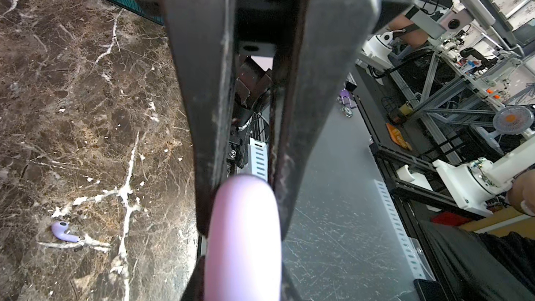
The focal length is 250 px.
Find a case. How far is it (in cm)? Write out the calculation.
Position in the image: (242, 264)
Edge pixels: (204, 262), (281, 266)
Span in the image = sqrt((281 - 204)**2 + (266 - 262)**2) = 77 px
Physical span ~ 2.1 cm
Distance = focal length * physical span / span in the image = 250 * 2.1 / 77 = 6.8 cm
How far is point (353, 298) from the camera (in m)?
0.409
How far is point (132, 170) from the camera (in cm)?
36.3
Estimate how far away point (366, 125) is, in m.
0.818
